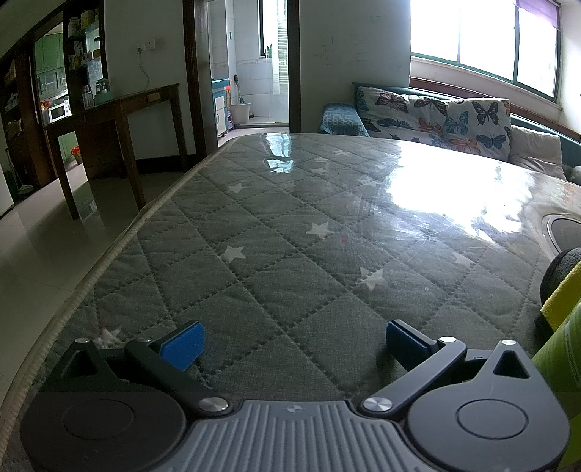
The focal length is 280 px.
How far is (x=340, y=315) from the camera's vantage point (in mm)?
159

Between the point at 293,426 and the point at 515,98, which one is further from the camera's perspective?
the point at 515,98

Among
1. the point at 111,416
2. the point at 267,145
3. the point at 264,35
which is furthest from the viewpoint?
the point at 264,35

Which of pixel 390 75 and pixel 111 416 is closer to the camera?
pixel 111 416

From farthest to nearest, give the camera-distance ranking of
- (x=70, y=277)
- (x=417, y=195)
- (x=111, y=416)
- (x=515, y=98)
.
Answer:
(x=515, y=98)
(x=70, y=277)
(x=417, y=195)
(x=111, y=416)

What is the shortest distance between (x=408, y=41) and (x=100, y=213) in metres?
2.421

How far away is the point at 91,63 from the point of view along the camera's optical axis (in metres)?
1.738

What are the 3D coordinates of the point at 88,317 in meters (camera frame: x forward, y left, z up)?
(0.155, 0.142, -0.054)

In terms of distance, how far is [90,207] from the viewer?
179.2cm

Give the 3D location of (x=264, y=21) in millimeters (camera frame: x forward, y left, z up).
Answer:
(3132, 381, 3038)

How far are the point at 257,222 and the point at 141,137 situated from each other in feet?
7.665

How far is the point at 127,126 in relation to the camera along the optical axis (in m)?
1.261

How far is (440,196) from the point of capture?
291 mm

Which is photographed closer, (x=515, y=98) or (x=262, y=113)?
(x=515, y=98)

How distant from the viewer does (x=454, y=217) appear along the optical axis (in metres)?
0.252

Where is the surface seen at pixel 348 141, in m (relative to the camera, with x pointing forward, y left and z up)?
(0.464, -0.099, 0.163)

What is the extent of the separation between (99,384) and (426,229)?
252 mm

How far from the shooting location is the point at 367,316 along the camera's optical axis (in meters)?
0.157

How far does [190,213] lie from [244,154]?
0.183m

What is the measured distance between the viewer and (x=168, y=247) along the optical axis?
0.220 metres

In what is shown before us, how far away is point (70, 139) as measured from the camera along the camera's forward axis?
2727mm

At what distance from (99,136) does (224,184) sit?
2.577 m
